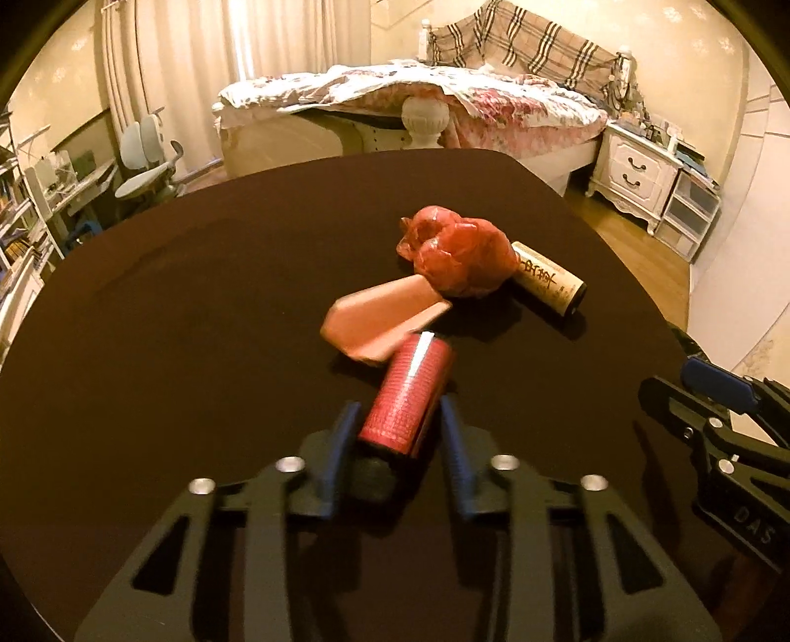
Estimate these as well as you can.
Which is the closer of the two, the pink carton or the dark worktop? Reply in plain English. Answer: That's the pink carton.
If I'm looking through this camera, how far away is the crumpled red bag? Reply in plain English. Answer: 140 millimeters or so.
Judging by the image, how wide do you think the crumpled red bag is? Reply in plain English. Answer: About 41 millimeters, judging by the image.
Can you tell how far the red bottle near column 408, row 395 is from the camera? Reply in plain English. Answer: I'd say 106 millimeters.
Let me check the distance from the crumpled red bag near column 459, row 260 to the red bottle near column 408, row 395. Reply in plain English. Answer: It comes to 72 millimeters.
